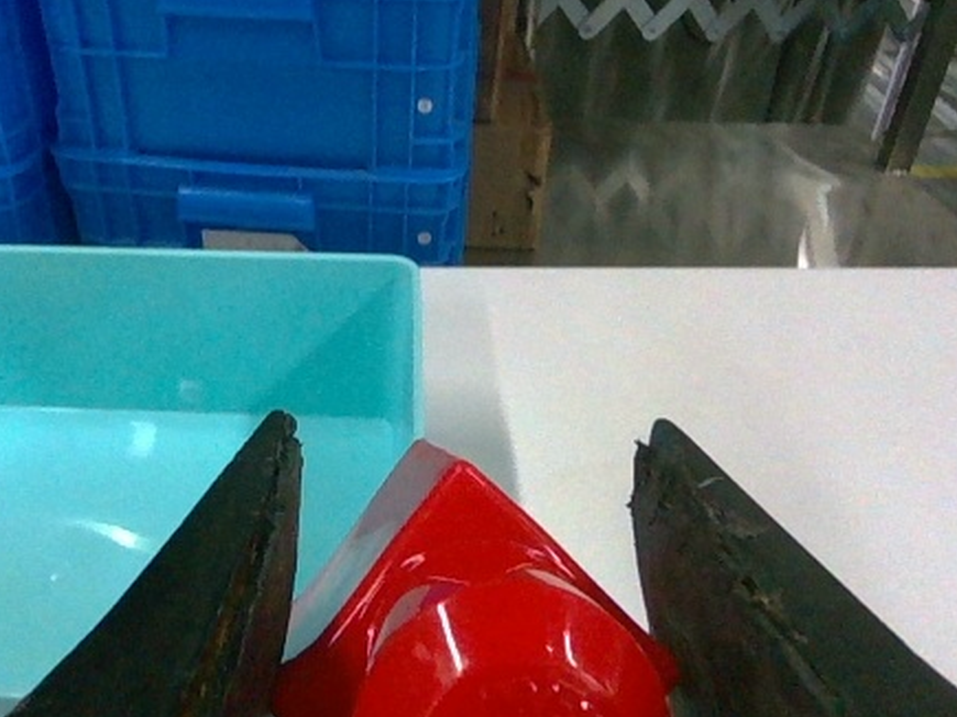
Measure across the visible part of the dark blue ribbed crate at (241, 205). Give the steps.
Real span ≈ 30.7 cm
Endpoints: (71, 196), (464, 217)
Span in pixels = sqrt((464 - 71)^2 + (217 - 196)^2) = 394 px
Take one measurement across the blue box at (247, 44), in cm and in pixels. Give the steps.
Real span ≈ 30.3 cm
Endpoints: (54, 67), (476, 19)
Span in pixels = sqrt((476 - 54)^2 + (67 - 19)^2) = 425 px
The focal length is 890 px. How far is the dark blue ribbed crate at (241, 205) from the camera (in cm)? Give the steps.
Depth = focal length * real span / span in pixels = 890 * 30.7 / 394 = 69.3 cm
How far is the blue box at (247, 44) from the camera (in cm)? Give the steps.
Depth = focal length * real span / span in pixels = 890 * 30.3 / 425 = 63.5 cm
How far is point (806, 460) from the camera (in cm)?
47.5
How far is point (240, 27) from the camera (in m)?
0.604
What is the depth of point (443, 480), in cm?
9.1
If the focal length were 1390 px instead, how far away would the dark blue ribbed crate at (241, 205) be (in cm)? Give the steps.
Depth = focal length * real span / span in pixels = 1390 * 30.7 / 394 = 108.3 cm
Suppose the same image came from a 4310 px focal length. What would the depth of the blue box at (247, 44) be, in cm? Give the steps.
Depth = focal length * real span / span in pixels = 4310 * 30.3 / 425 = 307.3 cm
